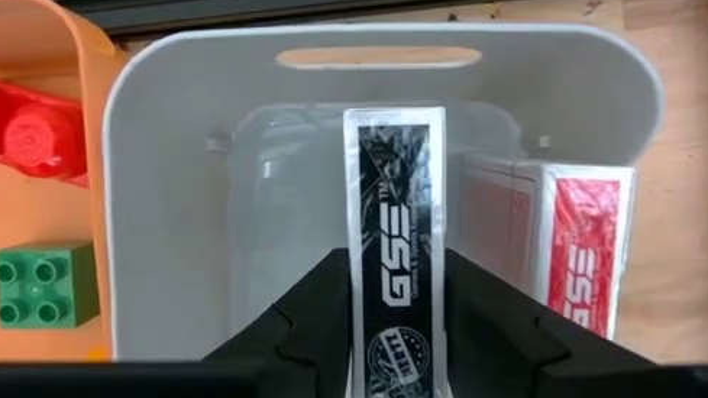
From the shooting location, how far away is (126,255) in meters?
0.12

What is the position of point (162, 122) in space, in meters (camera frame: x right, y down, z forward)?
(-0.058, -0.023, 0.139)

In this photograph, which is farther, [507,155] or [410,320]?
[507,155]

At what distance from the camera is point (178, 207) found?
6.05 inches

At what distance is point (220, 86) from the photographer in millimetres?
151

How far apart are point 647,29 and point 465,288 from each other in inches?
6.44

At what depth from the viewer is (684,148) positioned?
19.0 centimetres

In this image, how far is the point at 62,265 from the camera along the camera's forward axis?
0.600 ft

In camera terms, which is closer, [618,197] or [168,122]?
[618,197]

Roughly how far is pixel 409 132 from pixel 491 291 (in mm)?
32

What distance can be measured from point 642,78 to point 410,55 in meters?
0.06

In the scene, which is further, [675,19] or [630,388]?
[675,19]

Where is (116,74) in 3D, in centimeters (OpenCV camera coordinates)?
(-7.5, -3.9, 14.4)

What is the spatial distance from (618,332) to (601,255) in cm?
11.8

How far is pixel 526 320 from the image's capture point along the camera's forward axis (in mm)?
70

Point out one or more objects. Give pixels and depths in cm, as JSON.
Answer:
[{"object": "black card pack", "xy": [397, 271], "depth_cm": 8.9}, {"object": "red card pack", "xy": [574, 264], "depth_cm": 10.4}]

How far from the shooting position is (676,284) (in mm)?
195

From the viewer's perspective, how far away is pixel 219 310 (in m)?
0.19
